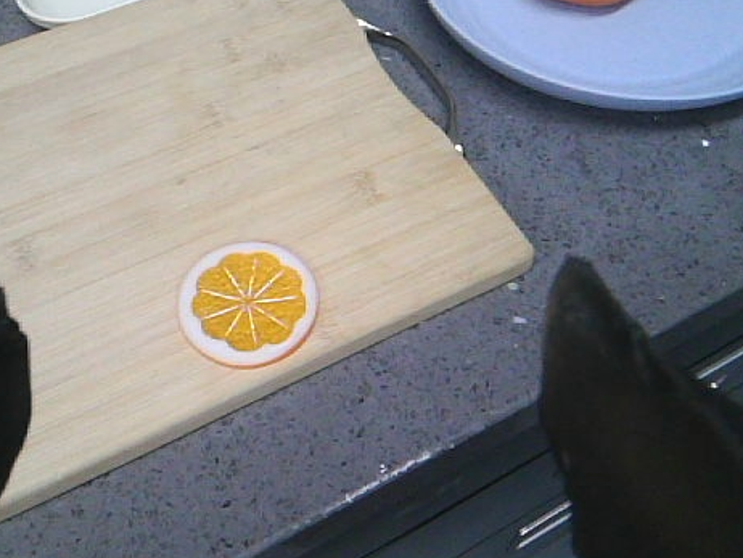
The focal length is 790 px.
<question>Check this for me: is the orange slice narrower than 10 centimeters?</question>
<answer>yes</answer>
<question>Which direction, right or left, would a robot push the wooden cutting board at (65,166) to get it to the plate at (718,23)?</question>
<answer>right</answer>
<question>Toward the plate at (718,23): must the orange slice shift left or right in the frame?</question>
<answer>right</answer>
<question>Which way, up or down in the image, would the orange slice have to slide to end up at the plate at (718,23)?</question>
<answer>up</answer>
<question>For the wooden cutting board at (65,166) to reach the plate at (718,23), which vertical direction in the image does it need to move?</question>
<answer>up</answer>
